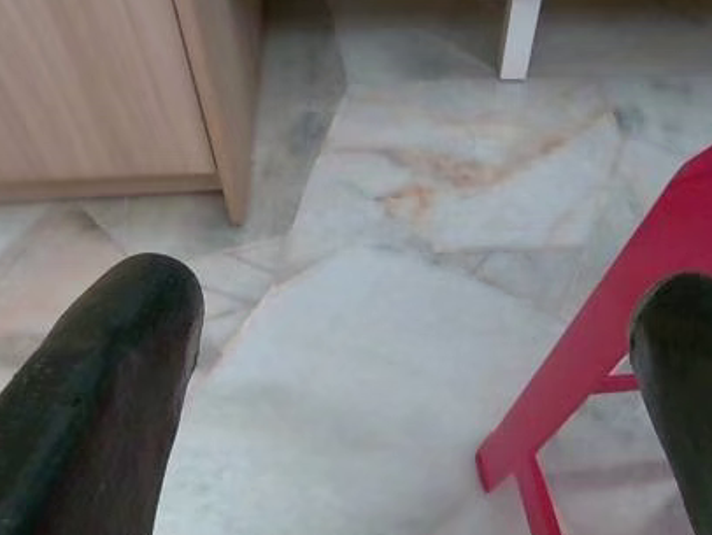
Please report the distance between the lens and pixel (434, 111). about 99.4 cm
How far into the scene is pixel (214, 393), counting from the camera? about 72.9 cm
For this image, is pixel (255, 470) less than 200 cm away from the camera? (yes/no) yes
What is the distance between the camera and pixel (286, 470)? about 67.6 cm
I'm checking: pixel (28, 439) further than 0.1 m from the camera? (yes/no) no
